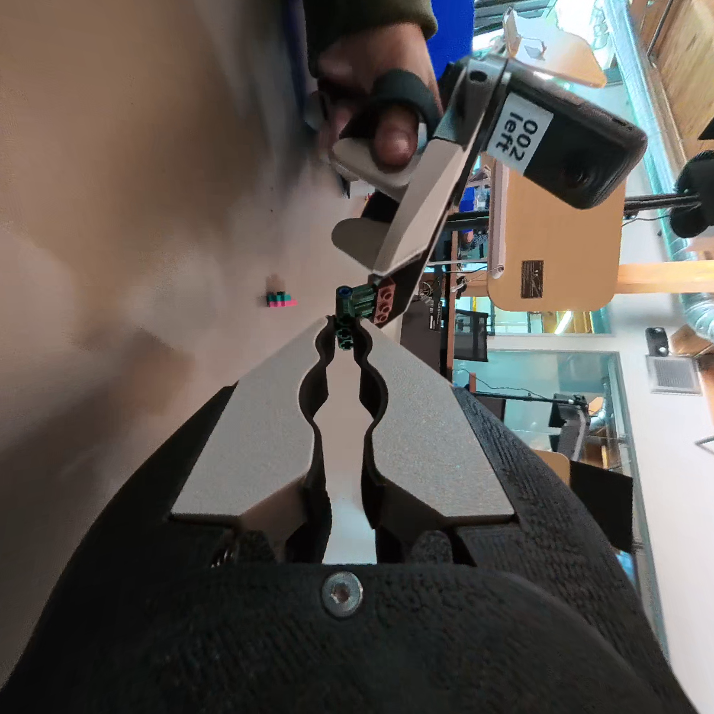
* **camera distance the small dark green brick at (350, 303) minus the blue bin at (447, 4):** -0.210 m
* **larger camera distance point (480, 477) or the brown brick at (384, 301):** the brown brick at (384, 301)
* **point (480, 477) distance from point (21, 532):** 0.107 m
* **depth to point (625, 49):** 4.433 m
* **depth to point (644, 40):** 4.899 m
